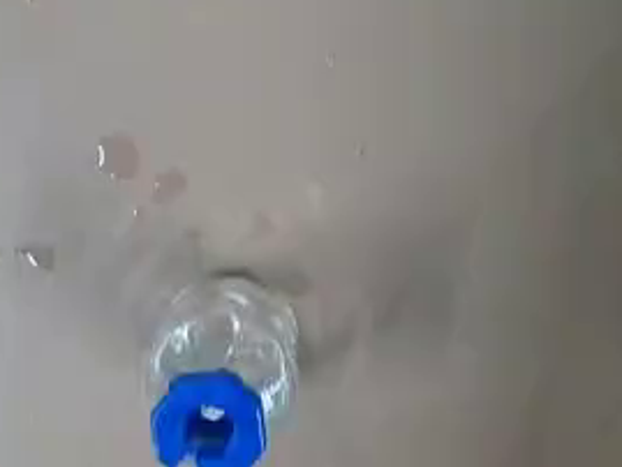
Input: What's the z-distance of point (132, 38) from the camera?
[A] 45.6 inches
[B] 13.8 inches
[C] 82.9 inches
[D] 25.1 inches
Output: B
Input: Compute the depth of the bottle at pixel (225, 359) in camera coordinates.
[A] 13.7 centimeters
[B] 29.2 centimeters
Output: B
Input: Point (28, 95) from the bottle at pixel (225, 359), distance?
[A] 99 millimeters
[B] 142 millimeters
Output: B
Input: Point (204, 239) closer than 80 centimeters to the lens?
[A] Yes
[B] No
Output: A
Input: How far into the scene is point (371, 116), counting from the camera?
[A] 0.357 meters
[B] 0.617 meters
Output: A
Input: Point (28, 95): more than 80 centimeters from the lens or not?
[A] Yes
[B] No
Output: B
